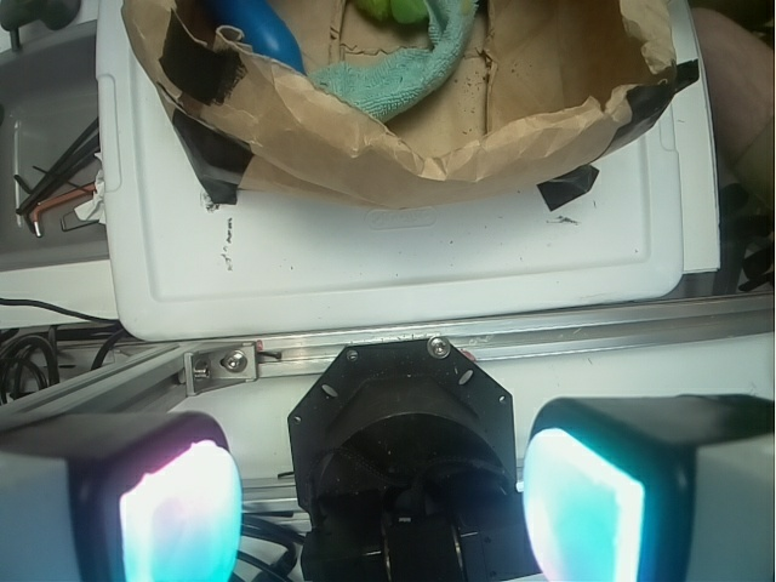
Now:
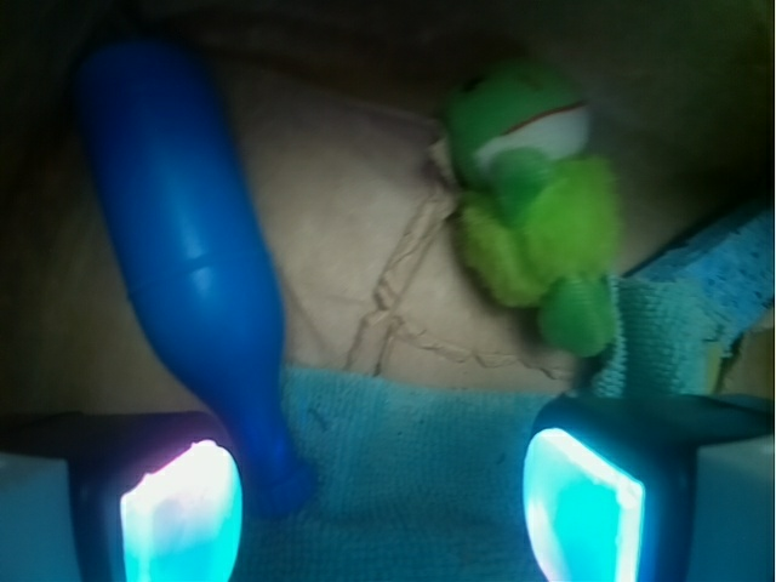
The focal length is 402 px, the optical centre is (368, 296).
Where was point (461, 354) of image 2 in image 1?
[374, 48]
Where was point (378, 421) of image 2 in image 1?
[346, 77]
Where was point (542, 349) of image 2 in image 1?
[409, 36]
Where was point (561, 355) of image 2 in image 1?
[419, 36]
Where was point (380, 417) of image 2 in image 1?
[346, 75]
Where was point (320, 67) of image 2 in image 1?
out of view
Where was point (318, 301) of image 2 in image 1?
[309, 46]
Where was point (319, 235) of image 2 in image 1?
[300, 22]
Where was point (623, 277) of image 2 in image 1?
out of view
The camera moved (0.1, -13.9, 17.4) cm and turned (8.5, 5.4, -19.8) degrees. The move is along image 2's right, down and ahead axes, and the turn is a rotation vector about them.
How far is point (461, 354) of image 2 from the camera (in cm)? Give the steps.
In image 1: (374, 48)
Lens distortion: small
Corrected for the turn = (374, 48) rotated by (-8.5, -5.4, 19.8) degrees = (405, 133)
Disparity in y = 133 − 354 = -221 px
Pixels from centre = 133 − 296 = -163 px
Depth = (focal length × move down − pixels from centre × move ahead) ÷ disparity = (402 × (-13.9) − (-163) × 17.4) ÷ (-221) = (-5587.8 − (-2836.2)) ÷ (-221) = -2751.6 ÷ (-221) = 12.5 cm
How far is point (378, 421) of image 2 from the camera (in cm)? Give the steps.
In image 1: (346, 77)
Lens distortion: small
Corrected for the turn = (346, 77) rotated by (-8.5, -5.4, 19.8) degrees = (372, 147)
Disparity in y = 147 − 421 = -274 px
Pixels from centre = 147 − 296 = -149 px
Depth = (focal length × move down − pixels from centre × move ahead) ÷ disparity = (402 × (-13.9) − (-149) × 17.4) ÷ (-274) = (-5587.8 − (-2592.6)) ÷ (-274) = -2995.2 ÷ (-274) = 10.9 cm
